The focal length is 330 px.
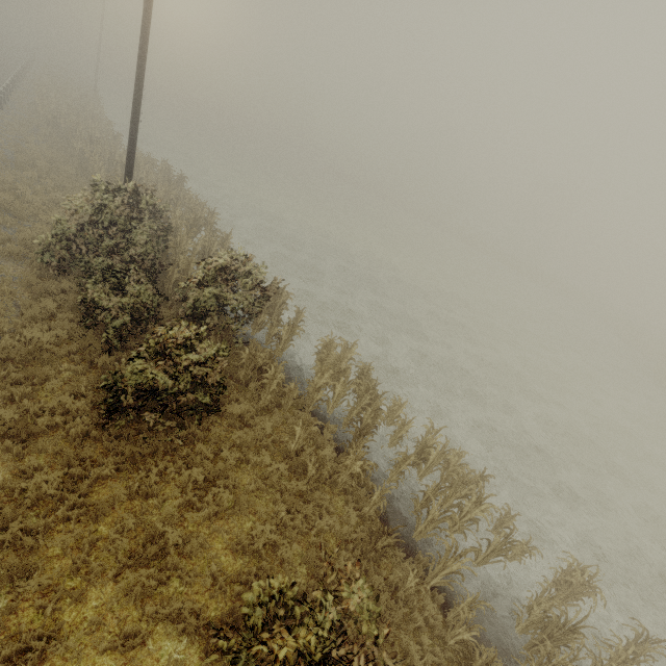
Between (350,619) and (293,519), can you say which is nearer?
(350,619)

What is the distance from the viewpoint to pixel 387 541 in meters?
7.32

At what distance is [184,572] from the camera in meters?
6.20

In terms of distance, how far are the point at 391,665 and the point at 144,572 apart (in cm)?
474

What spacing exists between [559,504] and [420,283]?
2056 cm

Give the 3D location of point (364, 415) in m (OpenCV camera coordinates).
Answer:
(1.01, 2.64, 10.63)

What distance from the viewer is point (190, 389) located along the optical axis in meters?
9.93

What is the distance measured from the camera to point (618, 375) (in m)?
29.5

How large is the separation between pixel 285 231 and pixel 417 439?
21282mm

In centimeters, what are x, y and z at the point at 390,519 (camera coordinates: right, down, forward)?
(157, 508, 905)

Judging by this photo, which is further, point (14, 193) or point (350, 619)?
point (14, 193)

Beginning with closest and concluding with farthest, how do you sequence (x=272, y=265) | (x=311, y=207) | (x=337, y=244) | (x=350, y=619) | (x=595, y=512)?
(x=350, y=619)
(x=595, y=512)
(x=272, y=265)
(x=337, y=244)
(x=311, y=207)

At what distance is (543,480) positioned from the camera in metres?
13.3

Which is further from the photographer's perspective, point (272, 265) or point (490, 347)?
point (490, 347)

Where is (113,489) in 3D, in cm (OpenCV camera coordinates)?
(-468, 335, 712)

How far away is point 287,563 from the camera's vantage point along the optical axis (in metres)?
7.13

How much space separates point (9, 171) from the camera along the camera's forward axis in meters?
16.5

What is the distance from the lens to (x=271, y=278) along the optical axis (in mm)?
19094

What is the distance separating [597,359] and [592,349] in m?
2.89

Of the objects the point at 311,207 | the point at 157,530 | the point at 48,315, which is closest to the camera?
the point at 157,530
